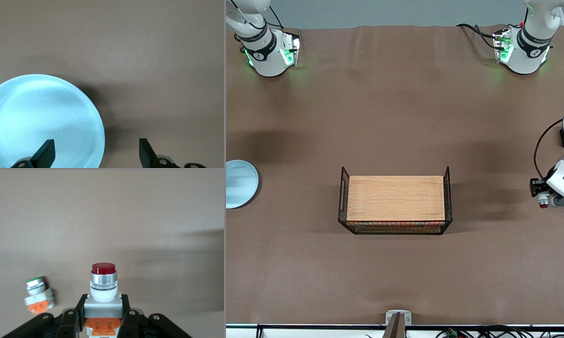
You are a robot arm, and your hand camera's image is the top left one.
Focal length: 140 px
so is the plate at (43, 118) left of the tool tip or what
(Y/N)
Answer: Y
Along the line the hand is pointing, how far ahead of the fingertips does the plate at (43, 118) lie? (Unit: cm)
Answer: 5.5 cm
